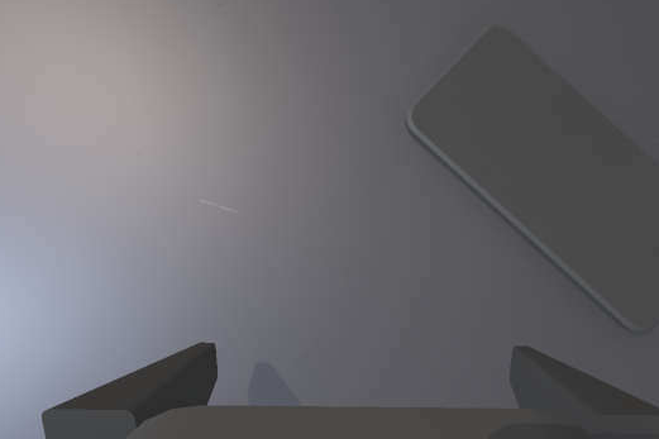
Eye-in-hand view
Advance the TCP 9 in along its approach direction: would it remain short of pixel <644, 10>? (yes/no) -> No.
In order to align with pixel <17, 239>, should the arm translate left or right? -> The side of the gripper that pixel <17, 239> is on is the left.
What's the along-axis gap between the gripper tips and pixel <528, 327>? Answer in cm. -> Measured along the approach axis, the fingertips are short of pixel <528, 327> by 4 cm.
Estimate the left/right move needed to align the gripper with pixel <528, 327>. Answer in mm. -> Measured sideways from the fingers, the position of pixel <528, 327> is 70 mm right.
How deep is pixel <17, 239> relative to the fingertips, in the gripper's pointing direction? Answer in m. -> Ignoring sideways offset, pixel <17, 239> is ahead of the fingertips along the gripper's axis by 0.03 m.
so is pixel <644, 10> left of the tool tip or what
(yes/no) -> No.
